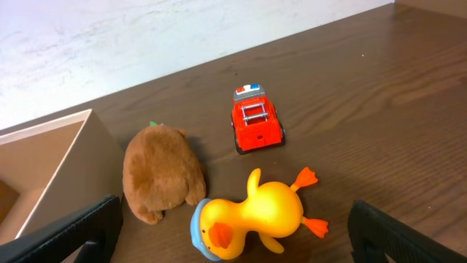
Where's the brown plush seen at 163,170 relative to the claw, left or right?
left
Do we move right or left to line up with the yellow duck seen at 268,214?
right
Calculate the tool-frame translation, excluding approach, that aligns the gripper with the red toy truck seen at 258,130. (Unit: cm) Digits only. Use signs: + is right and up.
+3.1, -4.5
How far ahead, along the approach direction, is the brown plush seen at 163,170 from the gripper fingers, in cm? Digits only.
13.1
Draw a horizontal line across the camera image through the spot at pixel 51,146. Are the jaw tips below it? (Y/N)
Y
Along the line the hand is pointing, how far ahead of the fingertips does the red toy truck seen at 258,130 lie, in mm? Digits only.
183
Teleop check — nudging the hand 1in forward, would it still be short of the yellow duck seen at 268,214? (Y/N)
Y
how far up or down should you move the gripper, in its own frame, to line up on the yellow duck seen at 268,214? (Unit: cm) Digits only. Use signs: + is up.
-7.8
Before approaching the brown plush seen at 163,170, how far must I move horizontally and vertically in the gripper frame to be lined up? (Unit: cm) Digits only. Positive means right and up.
-7.1, -6.7
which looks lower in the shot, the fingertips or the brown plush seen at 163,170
the fingertips
